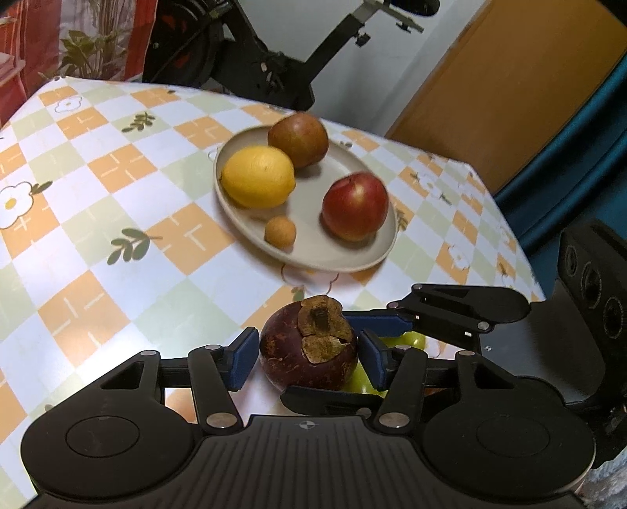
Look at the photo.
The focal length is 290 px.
how far away is point (524, 331) from the camera in this shot
Answer:
It's about 0.127 meters away.
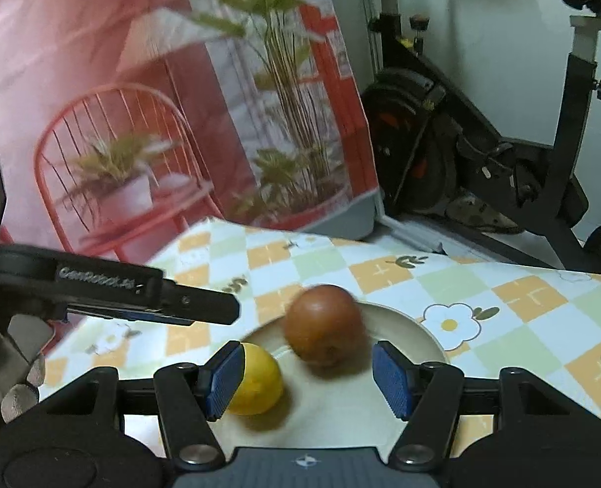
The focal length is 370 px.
how far away is point (212, 478) from the camera in this shot
Answer:
It's about 0.050 meters away.
